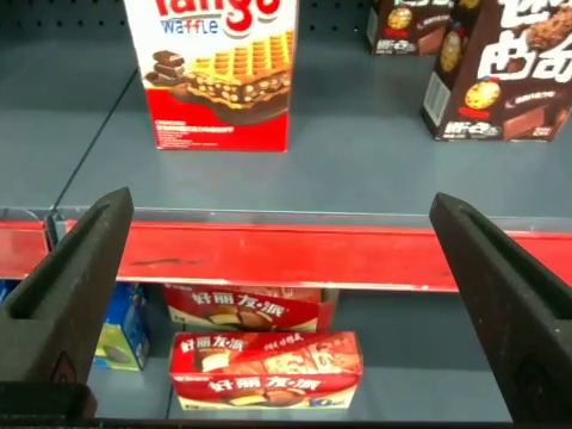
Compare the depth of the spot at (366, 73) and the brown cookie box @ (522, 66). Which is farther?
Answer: the spot at (366, 73)
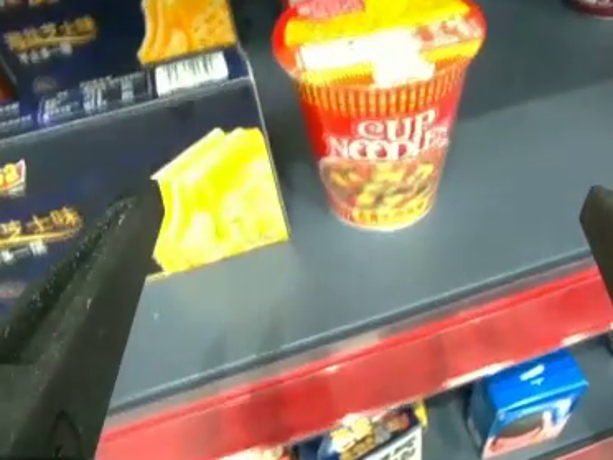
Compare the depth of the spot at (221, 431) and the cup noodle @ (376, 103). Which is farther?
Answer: the spot at (221, 431)
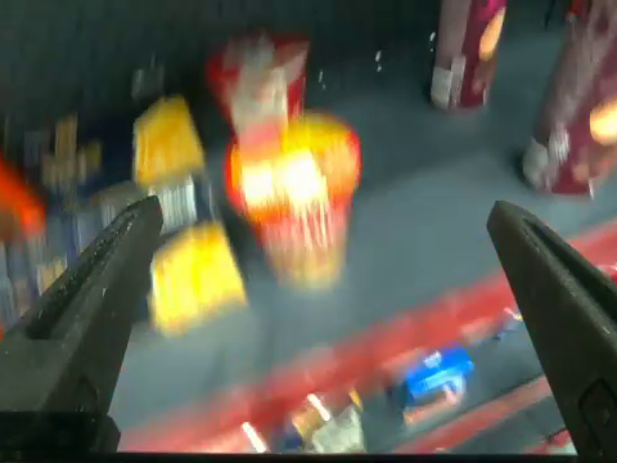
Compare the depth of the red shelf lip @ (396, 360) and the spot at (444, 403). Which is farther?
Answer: the spot at (444, 403)
